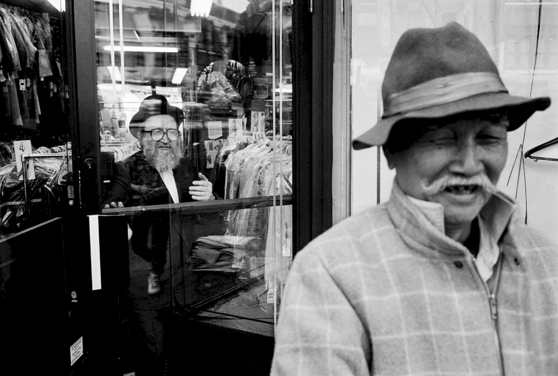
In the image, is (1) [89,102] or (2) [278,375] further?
(1) [89,102]

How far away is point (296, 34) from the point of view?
2.53 metres

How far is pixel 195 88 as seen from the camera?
3.11 metres

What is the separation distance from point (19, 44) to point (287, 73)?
2028mm

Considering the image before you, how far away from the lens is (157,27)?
10.3 feet

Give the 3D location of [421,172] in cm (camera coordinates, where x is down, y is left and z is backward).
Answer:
(-3, -31, -110)

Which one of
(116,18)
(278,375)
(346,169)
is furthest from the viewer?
(116,18)

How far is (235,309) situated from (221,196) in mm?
703

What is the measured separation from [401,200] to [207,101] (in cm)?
222

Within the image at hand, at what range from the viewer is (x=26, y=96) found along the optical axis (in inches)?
143

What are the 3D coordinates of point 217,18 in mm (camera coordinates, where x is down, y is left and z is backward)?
(-1063, 385, -3129)

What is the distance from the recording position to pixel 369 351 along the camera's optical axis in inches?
40.1

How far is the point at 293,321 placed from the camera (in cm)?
102

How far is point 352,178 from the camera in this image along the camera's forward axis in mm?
2489

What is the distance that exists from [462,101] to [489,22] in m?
1.21

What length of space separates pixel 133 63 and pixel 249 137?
0.86 m

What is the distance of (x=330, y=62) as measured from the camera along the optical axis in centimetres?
250

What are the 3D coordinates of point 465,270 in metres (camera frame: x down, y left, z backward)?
(0.17, -0.39, -1.04)

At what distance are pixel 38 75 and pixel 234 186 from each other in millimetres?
1784

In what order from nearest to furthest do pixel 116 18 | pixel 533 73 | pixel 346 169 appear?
pixel 533 73
pixel 346 169
pixel 116 18

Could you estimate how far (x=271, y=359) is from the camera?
285 centimetres

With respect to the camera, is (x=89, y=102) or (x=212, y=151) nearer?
(x=89, y=102)

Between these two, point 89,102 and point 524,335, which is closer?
point 524,335
